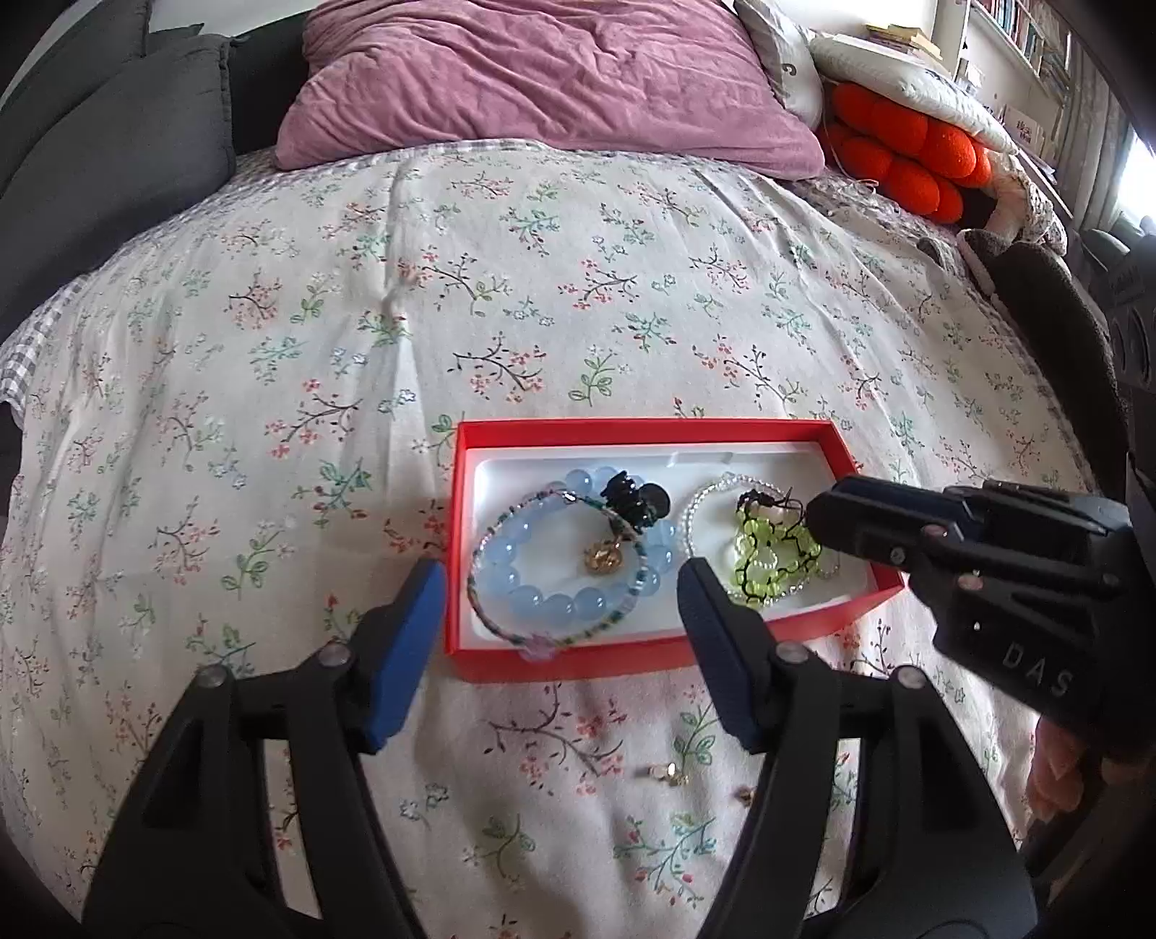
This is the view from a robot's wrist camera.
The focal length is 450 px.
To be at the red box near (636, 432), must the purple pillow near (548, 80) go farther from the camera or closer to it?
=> closer
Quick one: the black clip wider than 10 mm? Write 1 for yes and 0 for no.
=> 1
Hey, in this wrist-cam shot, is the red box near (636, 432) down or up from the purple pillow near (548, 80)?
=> down
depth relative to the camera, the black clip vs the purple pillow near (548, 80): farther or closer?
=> closer
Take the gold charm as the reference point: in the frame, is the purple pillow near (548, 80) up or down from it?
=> up
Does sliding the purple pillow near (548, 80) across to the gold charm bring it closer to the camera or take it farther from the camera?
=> closer
